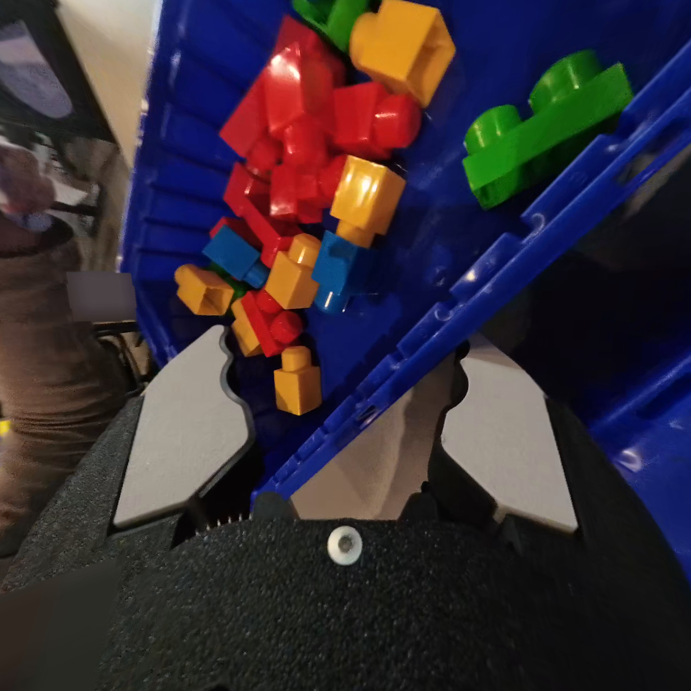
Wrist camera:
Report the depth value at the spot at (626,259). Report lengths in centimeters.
The spot at (626,259) sits about 14.7 cm away.
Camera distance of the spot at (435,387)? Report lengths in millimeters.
Estimated at 216 mm.
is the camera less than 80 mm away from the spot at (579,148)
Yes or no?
no
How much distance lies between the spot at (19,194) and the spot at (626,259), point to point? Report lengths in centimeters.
They're about 37.4 cm apart.
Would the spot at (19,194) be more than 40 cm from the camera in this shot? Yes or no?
no
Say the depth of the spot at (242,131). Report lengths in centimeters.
20.9 cm, roughly.
